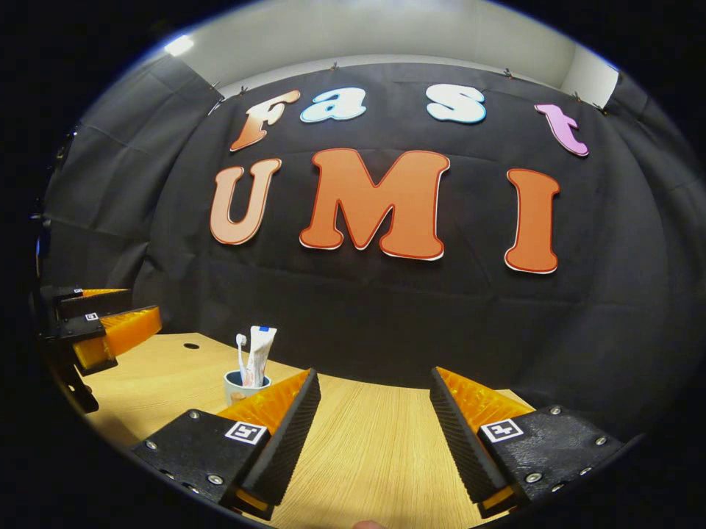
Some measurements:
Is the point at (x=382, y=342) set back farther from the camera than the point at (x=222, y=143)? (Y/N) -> N
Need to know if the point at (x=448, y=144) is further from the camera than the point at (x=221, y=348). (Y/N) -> N
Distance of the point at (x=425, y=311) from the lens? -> 475 millimeters
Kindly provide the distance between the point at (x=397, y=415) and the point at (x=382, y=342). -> 194 millimeters
